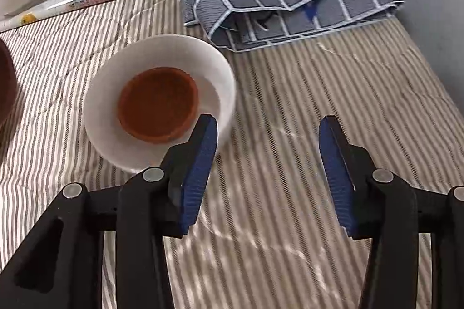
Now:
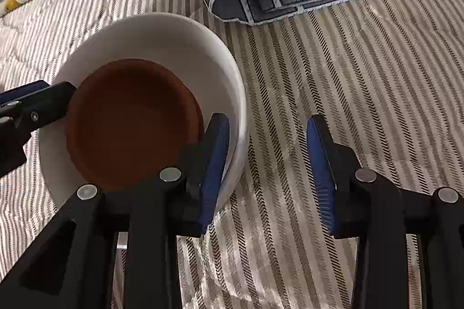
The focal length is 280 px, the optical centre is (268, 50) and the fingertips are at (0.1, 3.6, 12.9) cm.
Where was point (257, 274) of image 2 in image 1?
[237, 217]
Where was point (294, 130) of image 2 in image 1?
[262, 122]
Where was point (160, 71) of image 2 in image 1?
[185, 75]
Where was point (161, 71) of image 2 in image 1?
[186, 76]
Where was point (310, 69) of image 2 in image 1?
[275, 83]
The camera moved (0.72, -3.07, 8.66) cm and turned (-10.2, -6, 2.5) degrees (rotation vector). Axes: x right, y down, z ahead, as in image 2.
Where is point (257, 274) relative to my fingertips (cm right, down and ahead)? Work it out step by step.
In image 1: (237, 217)
Lens distortion: too large to triangulate
Estimated depth ≈ 11.8 cm
Right of the camera ≈ -0.6 cm
Down from the camera ≈ 12.3 cm
Offset = (right, down, depth) - fingertips = (-0.6, 12.3, 11.8) - (0.1, 3.6, 12.9) = (-0.7, 8.7, -1.1) cm
Would closing now pinch that exact spot? no
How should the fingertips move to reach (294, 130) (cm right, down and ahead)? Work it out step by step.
In image 1: (262, 122)
Lens distortion: small
Without the rotation = (262, 122) rotated by (10.2, 6, -2.5) degrees = (293, 70)
Disparity in y = 70 - 130 = -60 px
Pixels from centre = 70 - 50 = 20 px
Depth = (focal length · move down - pixels from centre · move ahead) / disparity = (280 · (-3.07) - 20 · 8.66) / (-60) = (-859.6 - 173.2) / (-60) = -1032.8 / (-60) = 17.2 cm
Right of the camera ≈ 1.7 cm
Down from the camera ≈ 5.1 cm
Offset = (right, down, depth) - fingertips = (1.7, 5.1, 17.2) - (0.1, 3.6, 12.9) = (1.6, 1.5, 4.3) cm
Would closing now pinch that exact spot? no
